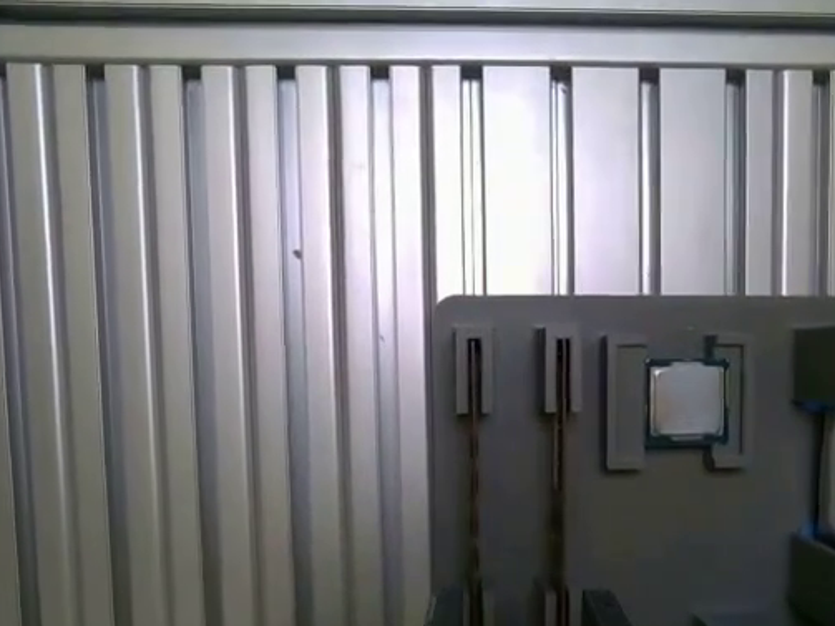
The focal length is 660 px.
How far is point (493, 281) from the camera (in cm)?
28.7
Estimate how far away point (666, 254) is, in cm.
29.0
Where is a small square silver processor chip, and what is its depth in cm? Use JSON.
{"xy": [688, 394], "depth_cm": 27.5}
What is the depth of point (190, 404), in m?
0.282
